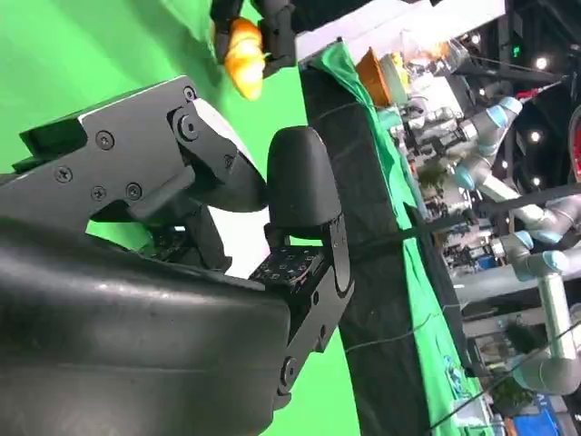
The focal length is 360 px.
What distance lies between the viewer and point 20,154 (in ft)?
0.710

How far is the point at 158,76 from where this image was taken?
355mm

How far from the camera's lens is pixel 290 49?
41.1 cm

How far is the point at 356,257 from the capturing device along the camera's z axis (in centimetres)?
100.1

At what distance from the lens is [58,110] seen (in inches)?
9.88

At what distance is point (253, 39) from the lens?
38.6 centimetres
